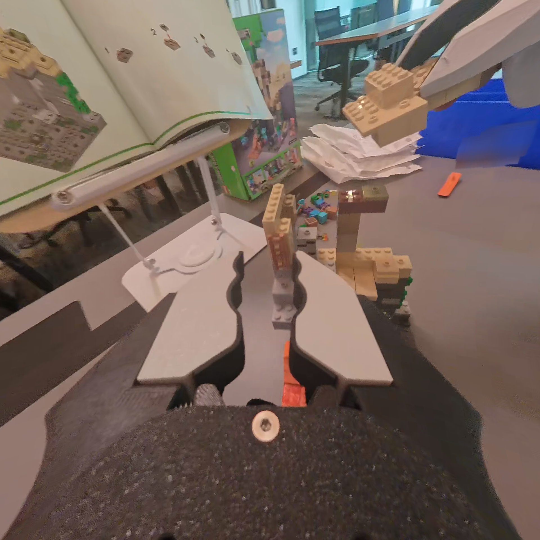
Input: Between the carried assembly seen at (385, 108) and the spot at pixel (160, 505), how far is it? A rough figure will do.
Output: 18 cm
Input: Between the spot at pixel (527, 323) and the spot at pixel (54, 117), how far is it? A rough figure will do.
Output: 49 cm
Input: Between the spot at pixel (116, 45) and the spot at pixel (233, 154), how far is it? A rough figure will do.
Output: 22 cm
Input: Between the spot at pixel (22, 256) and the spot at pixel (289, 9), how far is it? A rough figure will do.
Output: 615 cm
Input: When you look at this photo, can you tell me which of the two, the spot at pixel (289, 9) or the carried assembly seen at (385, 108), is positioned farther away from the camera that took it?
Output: the spot at pixel (289, 9)
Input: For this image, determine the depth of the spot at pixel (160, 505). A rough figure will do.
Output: 4 cm
